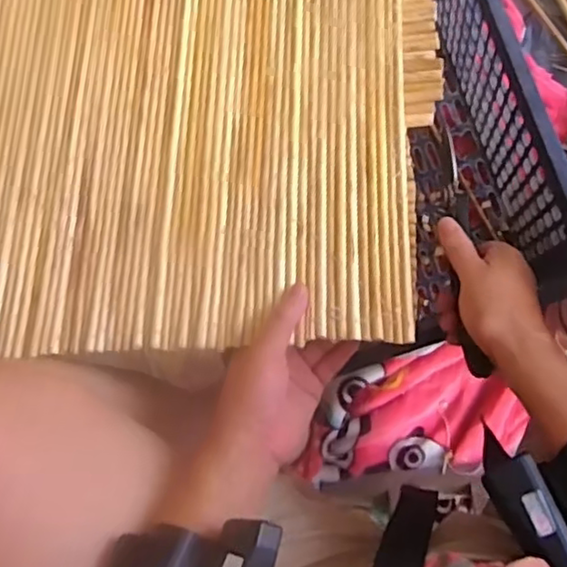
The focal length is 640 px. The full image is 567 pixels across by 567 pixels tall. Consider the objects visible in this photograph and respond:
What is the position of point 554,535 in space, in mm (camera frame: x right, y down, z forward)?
(162, 148, 375)

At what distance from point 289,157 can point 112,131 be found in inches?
6.22

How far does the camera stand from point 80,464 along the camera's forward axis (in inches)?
18.33

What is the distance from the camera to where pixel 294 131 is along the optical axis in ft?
1.745

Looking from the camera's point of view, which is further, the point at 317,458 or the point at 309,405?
the point at 317,458

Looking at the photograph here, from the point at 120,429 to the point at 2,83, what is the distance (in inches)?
13.19

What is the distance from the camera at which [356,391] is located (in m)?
0.804

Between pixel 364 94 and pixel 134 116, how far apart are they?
0.199 metres

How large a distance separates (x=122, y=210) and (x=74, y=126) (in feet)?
0.310

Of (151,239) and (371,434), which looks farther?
(371,434)

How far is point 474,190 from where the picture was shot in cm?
79.4

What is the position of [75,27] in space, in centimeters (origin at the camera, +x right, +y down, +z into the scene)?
(-18.3, -23.6, 60.3)

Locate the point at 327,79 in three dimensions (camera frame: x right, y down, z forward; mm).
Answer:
(38, -176, 531)

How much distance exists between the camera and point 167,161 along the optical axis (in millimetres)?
554

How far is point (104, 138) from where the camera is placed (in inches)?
22.74

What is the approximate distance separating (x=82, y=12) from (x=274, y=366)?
375 millimetres

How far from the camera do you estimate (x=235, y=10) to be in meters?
0.568

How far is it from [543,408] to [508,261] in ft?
0.365

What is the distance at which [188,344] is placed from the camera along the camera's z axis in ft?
1.723

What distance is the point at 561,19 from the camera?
79.3cm
